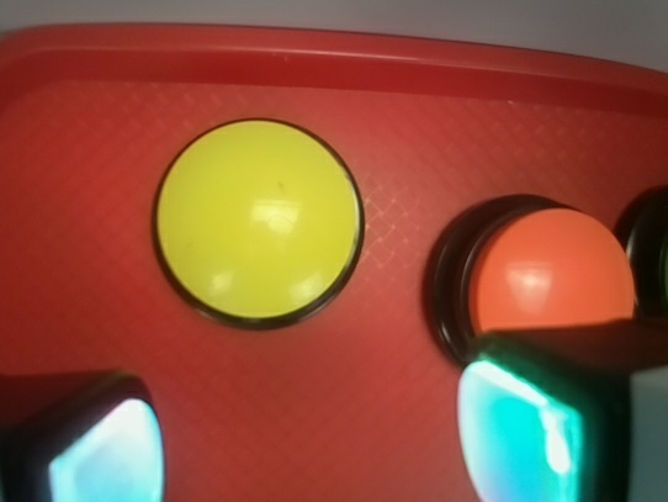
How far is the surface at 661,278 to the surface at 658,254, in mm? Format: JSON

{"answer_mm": 11}

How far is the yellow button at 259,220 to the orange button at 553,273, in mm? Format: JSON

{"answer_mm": 115}

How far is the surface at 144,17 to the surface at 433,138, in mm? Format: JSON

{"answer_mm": 133}

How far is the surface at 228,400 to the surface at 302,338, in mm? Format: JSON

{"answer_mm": 42}

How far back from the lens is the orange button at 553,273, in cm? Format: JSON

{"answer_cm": 15.9}

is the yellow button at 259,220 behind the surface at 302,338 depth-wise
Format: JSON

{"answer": false}

